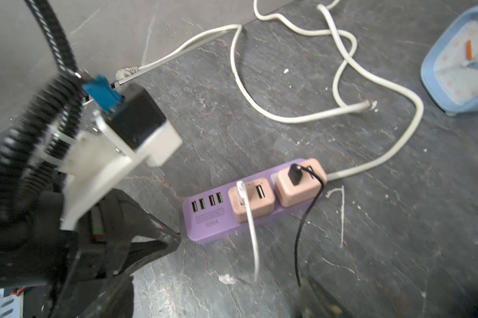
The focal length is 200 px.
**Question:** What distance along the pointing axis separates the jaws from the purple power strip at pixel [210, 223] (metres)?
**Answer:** 0.11 meters.

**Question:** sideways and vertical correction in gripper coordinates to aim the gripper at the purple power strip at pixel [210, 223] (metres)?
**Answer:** 0.01 meters to the left / 0.06 meters down.

